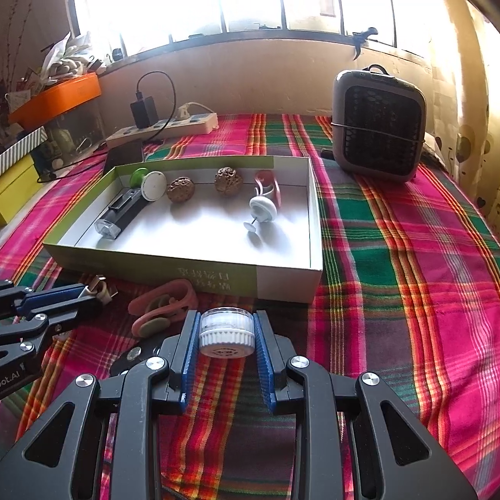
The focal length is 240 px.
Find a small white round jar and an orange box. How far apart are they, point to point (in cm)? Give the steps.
Small white round jar: pixel (225, 333), depth ≈ 10.1 cm
Orange box: pixel (57, 98), depth ≈ 34.8 cm
Gap across the image ≈ 55.8 cm
Depth gap = 34.8 - 10.1 = 24.7 cm
Total distance = √(gap across the image² + depth gap²) = √(55.8² + 24.7²) = 61.0 cm
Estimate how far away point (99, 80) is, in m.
0.461
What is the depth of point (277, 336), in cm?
9.6
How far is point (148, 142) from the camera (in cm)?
42.9
